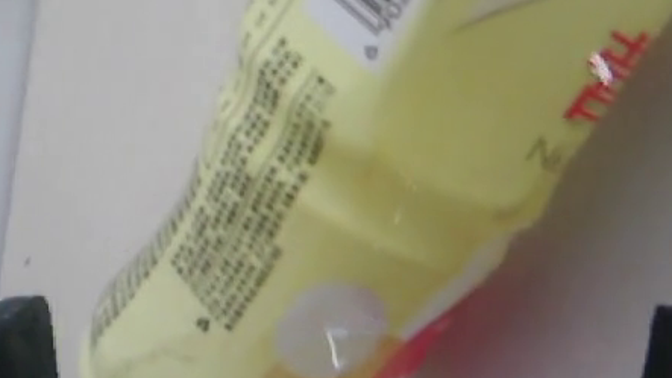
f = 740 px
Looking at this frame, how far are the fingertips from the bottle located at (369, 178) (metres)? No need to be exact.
0.03 m
